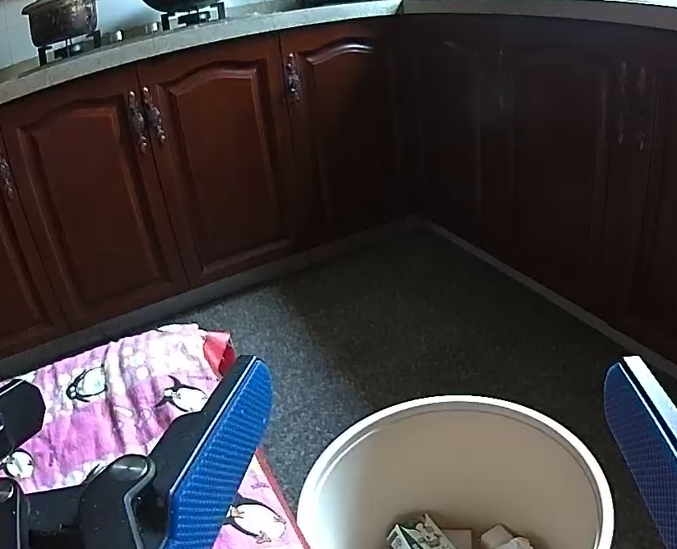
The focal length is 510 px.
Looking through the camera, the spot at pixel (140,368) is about 46.8 cm away.
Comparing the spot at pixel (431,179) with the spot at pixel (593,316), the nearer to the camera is the spot at pixel (593,316).
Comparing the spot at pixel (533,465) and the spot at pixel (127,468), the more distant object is the spot at pixel (533,465).
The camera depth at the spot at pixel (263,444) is 106.8 cm.
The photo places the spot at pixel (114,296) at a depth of 138.8 cm.
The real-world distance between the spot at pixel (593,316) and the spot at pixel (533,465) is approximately 81.5 cm.
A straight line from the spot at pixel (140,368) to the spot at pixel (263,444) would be 66.1 cm long.
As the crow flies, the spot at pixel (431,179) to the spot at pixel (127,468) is 156.4 cm.
